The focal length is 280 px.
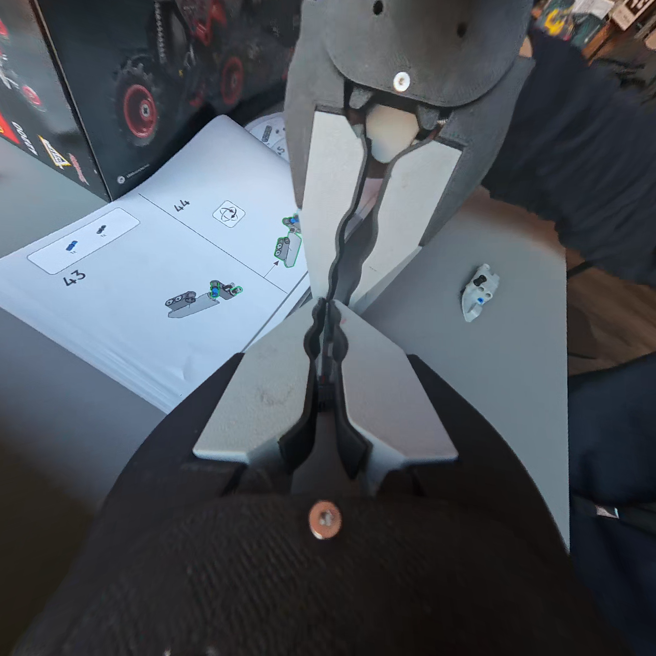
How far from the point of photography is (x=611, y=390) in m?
0.29

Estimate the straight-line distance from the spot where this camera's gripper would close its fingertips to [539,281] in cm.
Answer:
28.8

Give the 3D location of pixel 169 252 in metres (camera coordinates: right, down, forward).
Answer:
(-0.095, -0.045, 0.164)

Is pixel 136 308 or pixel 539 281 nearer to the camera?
pixel 136 308

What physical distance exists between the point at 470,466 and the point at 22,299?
19.7 centimetres

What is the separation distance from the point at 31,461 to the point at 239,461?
0.366 feet

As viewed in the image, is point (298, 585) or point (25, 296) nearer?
point (298, 585)

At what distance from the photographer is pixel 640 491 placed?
0.773ft

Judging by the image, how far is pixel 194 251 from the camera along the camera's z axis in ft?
0.55

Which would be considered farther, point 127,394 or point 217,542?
point 127,394

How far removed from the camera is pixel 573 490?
0.27 metres

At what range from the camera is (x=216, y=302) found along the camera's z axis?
0.16 meters

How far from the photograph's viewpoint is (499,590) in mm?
42

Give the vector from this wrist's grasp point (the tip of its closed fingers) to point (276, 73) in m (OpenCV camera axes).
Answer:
(-0.046, -0.213, 0.095)

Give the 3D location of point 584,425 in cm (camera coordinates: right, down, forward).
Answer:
(26.8, 10.2, 28.8)

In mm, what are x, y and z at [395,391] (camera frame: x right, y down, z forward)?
(20, 19, 81)

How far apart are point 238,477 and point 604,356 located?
2153mm

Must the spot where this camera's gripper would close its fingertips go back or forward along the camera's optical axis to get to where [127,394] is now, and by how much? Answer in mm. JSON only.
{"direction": "back", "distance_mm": 21}

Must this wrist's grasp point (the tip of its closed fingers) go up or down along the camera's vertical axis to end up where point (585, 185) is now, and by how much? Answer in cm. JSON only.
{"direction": "up", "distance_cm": 10.7}

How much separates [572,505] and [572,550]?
3.7cm

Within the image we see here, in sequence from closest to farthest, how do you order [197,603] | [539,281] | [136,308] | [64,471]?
[197,603] < [64,471] < [136,308] < [539,281]

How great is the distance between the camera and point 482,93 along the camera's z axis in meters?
0.10

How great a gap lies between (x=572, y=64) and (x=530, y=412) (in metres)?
0.25

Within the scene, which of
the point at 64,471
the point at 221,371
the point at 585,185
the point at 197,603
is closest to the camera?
the point at 197,603

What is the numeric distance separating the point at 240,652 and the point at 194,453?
37mm

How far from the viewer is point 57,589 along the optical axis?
9.8 centimetres

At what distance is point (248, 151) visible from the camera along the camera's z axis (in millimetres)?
197
